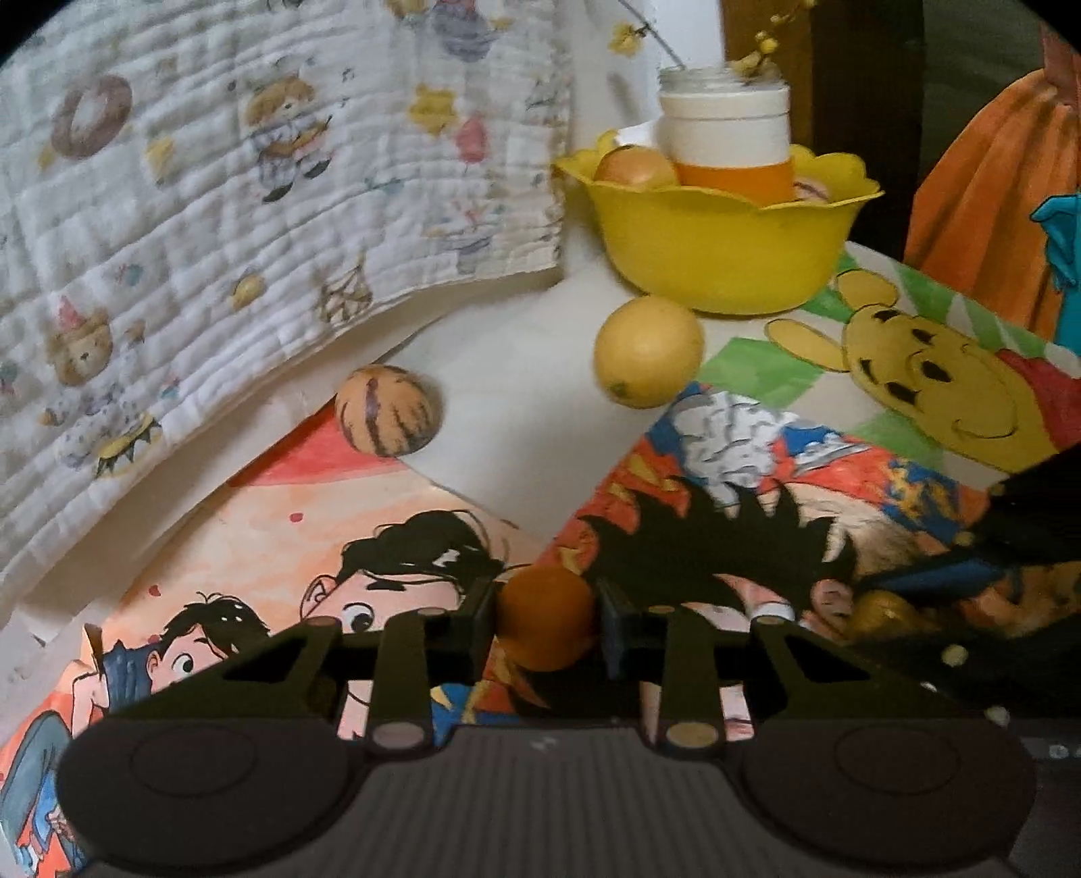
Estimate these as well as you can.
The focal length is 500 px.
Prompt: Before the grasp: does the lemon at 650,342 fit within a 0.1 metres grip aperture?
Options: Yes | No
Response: Yes

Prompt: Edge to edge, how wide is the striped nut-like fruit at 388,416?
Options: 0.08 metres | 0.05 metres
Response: 0.05 metres

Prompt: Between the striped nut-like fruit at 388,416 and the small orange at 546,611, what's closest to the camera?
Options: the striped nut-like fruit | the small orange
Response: the small orange

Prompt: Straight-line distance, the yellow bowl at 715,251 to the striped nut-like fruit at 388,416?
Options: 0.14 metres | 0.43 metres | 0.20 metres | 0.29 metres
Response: 0.20 metres

